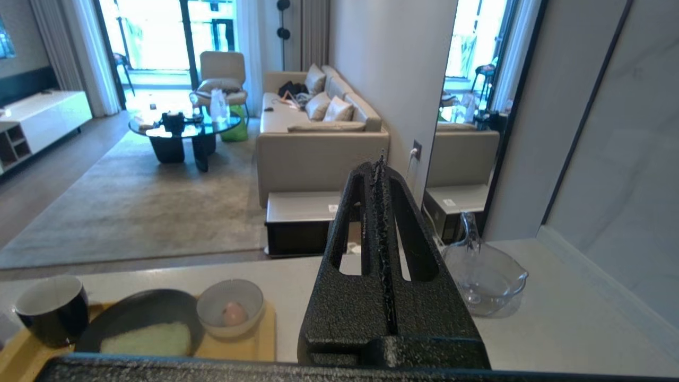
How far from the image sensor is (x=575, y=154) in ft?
2.739

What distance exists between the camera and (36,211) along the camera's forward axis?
7.369ft

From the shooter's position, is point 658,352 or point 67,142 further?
point 67,142

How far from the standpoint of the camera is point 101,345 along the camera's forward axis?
556 mm

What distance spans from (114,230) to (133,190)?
53.5 cm

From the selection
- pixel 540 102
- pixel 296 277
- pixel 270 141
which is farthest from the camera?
pixel 270 141

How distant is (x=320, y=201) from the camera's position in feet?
6.711

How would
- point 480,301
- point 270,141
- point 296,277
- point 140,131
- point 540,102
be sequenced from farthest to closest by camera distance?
point 140,131
point 270,141
point 540,102
point 296,277
point 480,301

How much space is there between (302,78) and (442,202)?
2.399m

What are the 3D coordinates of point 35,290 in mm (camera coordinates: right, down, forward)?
(-505, 164, 555)

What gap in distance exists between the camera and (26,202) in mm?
2347

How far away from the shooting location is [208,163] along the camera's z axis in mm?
3004

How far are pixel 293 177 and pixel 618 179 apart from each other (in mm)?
1644

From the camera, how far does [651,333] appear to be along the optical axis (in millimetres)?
662

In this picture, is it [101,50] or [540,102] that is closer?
[540,102]

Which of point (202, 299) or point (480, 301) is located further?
point (480, 301)

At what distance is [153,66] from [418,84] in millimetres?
3697

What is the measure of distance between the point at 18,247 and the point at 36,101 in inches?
77.00

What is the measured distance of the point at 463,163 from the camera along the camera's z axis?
87.02 inches

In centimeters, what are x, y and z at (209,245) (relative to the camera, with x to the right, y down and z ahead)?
(-79.5, 32.4, 202.3)

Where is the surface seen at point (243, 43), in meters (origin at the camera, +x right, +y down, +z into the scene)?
(-1.117, -1.645, 3.823)

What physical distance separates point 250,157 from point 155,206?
1019 millimetres

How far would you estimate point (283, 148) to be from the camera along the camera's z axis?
2.015m
